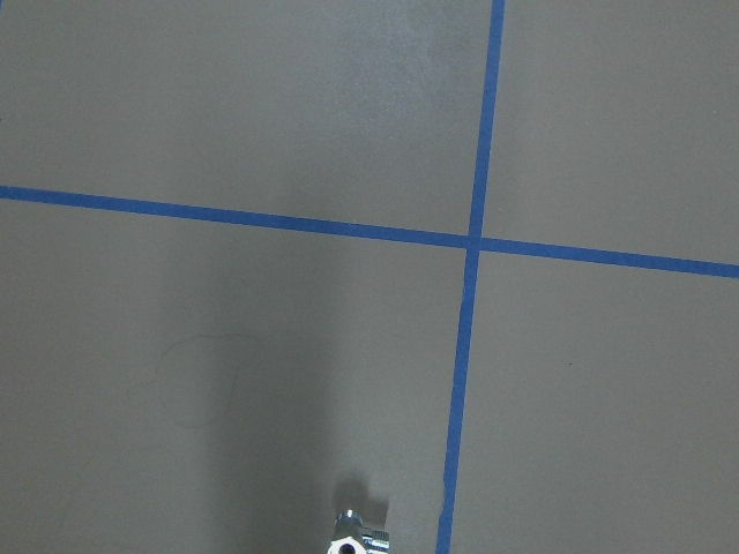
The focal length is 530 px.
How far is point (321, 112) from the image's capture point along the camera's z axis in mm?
422

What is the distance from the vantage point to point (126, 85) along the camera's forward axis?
1.389 feet

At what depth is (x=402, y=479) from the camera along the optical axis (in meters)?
0.40

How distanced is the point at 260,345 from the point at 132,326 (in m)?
0.10

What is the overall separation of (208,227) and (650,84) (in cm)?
36.8

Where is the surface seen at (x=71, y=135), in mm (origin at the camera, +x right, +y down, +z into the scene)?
(-236, -110, 421)

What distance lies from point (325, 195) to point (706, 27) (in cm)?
33.5

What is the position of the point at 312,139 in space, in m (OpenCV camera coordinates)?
(-0.045, -0.107, 0.420)

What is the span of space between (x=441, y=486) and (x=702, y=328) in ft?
0.77

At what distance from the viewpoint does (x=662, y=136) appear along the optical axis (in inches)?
16.54

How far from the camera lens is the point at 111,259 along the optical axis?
0.41 m

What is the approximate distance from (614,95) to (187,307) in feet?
1.23

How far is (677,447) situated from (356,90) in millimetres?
371

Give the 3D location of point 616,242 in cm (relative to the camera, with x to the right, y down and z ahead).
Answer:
(19.2, -2.5, 41.5)

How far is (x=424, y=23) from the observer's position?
426 millimetres

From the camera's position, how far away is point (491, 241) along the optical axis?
41.5 cm

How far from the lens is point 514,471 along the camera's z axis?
1.325ft

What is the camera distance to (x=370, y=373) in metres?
0.41
